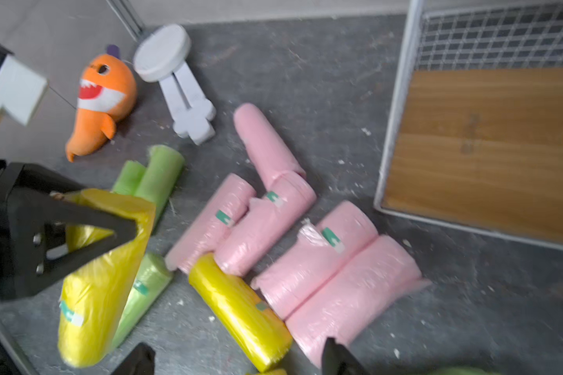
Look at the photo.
Q1. After swapping the green roll at (x=153, y=276) with the pink roll at (x=278, y=209), is the pink roll at (x=278, y=209) on the right or left side of the green roll at (x=153, y=276), as seen by the camera?
A1. Left.

Q2. From the camera's view, is it untrue that the pink roll at (x=278, y=209) is not to the left of the green roll at (x=153, y=276)?
A2. No.

